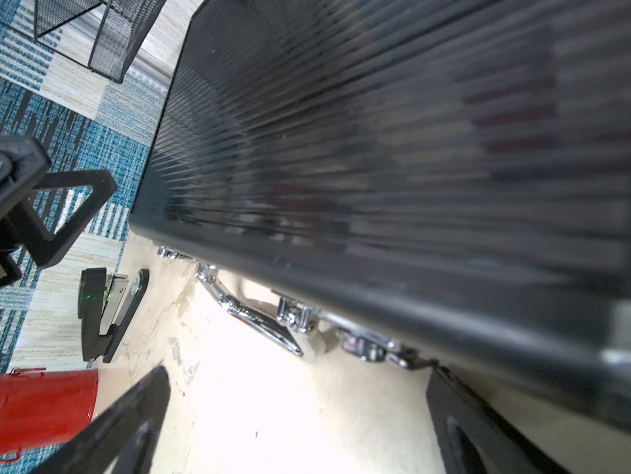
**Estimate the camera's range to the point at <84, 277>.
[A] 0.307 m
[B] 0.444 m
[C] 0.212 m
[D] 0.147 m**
A

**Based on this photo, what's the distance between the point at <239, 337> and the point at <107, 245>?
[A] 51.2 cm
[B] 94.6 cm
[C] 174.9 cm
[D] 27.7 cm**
A

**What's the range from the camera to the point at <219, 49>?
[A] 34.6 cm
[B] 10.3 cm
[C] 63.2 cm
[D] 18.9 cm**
D

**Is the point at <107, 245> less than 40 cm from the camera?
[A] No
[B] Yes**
A

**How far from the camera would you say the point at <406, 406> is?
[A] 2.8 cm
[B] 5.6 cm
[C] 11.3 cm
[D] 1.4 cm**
C

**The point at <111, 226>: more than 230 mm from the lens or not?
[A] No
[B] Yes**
B

